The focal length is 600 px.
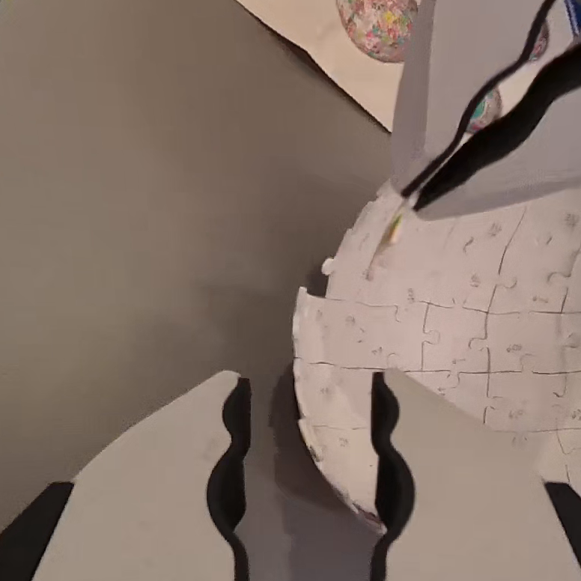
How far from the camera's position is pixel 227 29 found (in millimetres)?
284

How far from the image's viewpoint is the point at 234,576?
0.235ft

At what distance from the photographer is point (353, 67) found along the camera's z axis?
29.7 centimetres

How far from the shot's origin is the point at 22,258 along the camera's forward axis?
0.223 m

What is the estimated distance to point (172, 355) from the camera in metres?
0.226

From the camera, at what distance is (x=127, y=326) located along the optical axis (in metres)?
0.225
